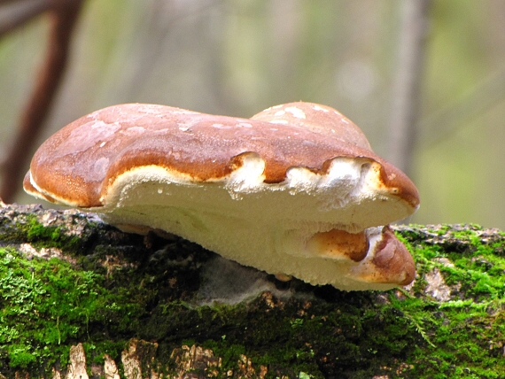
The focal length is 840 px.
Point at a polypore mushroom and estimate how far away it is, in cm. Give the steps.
Pixel: (239, 188)
Opposite edges: (40, 148), (404, 217)
Span in the image = sqrt((404 - 40)^2 + (217 - 148)^2) = 370 px
Real span: about 12.5 cm
Depth = focal length * real span / span in the image = 840 * 12.5 / 370 = 28.4 cm
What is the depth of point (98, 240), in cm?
34.9
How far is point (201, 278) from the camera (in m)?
0.350
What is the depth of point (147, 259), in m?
0.346
